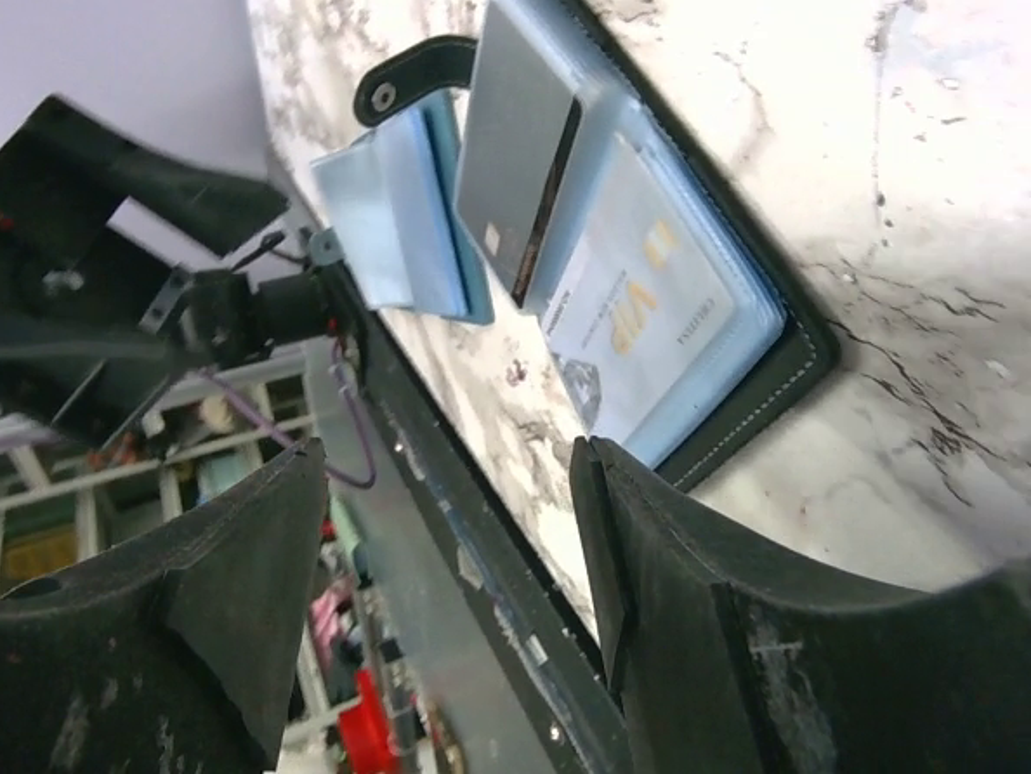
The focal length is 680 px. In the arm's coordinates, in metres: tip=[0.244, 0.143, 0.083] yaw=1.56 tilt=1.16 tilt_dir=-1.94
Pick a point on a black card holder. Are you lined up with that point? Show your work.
Black card holder: pixel (806, 356)
Where the gripper would land if it went straight down: (683, 382)
Offset right in the picture: about 0.028 m
Offset up in the picture: about 0.021 m
Picture right, in the arm's axes = (cos(yaw), sin(yaw)) = (cos(1.56), sin(1.56)) = (0.011, 1.000)
Picture up, in the arm's axes = (-sin(yaw), cos(yaw)) = (-1.000, 0.011)
Move = offset right * picture right + offset up * picture up = 0.028 * (0.011, 1.000) + 0.021 * (-1.000, 0.011) = (-0.021, 0.028) m
Target = tip + move = (0.244, 0.143) + (-0.021, 0.028) = (0.223, 0.171) m
Distance to move = sqrt((-0.021)^2 + 0.028^2) = 0.035 m
Lined up (within 0.02 m)? 0.035 >= 0.02, so no
